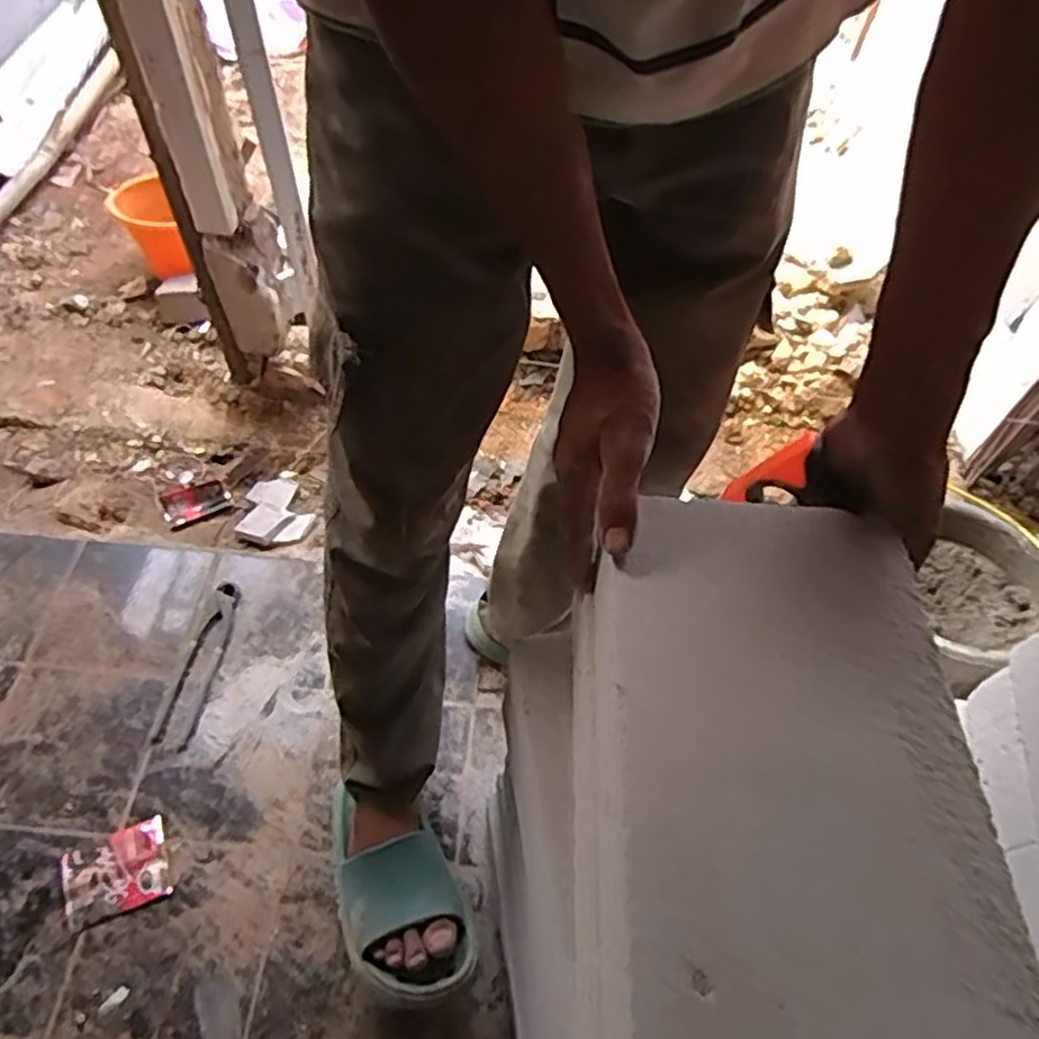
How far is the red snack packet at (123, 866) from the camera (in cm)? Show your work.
Endpoints: (62, 891), (167, 853)
Actual size ≈ 12.9 cm
Size in pixels = sqrt((167 - 62)^2 + (891 - 853)^2) = 112 px
Focal length ≈ 740 px
Distance from the camera = focal length * actual size / size in pixels = 740 * 12.9 / 112 = 85.2 cm
